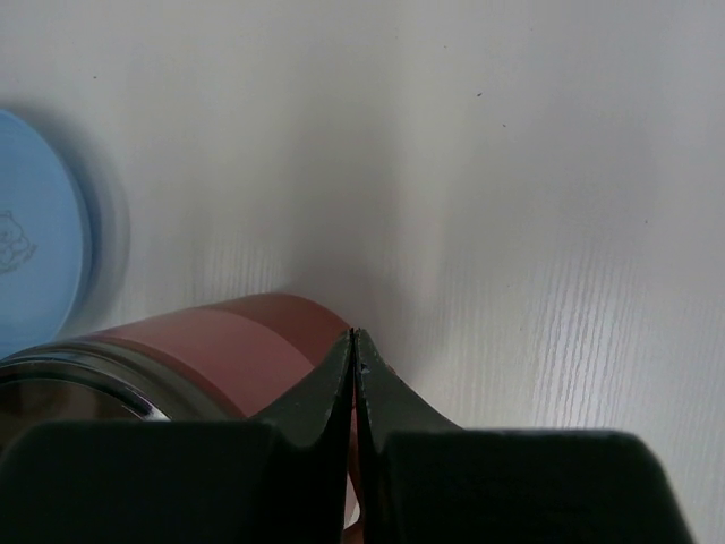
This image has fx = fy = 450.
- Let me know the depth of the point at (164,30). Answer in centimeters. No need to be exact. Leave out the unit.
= 31
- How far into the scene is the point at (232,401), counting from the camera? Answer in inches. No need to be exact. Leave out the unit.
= 5
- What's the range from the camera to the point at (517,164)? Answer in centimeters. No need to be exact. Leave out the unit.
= 26
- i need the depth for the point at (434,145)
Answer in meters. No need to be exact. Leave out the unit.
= 0.27
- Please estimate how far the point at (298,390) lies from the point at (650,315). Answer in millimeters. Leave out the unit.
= 239
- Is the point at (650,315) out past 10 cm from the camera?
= yes
